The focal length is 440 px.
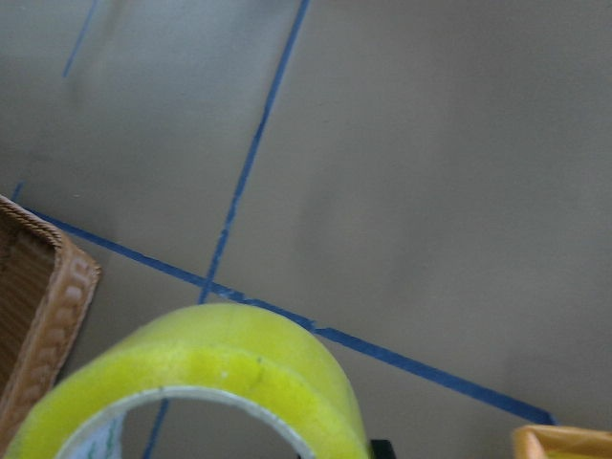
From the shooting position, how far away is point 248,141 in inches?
18.37

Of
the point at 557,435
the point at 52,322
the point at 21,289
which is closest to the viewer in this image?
the point at 557,435

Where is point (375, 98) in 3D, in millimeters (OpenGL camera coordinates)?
(63, 120, -409)

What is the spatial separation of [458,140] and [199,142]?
0.283m

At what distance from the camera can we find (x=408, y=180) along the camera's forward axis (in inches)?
14.67

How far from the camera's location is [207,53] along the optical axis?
53.4 cm

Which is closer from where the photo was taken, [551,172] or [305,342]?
[305,342]

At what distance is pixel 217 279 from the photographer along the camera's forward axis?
0.437 metres

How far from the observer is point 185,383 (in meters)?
0.105

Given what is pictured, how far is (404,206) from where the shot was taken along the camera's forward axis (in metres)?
0.369

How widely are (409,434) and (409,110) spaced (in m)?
0.263

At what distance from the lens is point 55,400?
4.18 inches

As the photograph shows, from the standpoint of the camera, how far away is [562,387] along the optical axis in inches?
11.29

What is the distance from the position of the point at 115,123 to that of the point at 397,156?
15.41 inches

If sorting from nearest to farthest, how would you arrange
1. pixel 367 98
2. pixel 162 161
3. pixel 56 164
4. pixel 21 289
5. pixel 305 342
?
pixel 305 342 < pixel 367 98 < pixel 162 161 < pixel 21 289 < pixel 56 164

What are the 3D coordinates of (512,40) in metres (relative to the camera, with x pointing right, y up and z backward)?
(0.169, 0.154, -0.363)

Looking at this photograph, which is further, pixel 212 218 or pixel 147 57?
pixel 147 57

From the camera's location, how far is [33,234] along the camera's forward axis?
0.581m

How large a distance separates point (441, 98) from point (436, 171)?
0.218 ft

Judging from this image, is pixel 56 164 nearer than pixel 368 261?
No

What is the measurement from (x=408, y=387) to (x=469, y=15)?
0.318 meters

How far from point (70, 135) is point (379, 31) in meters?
0.451

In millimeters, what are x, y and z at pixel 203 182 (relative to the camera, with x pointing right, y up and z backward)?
(-113, 50, -481)
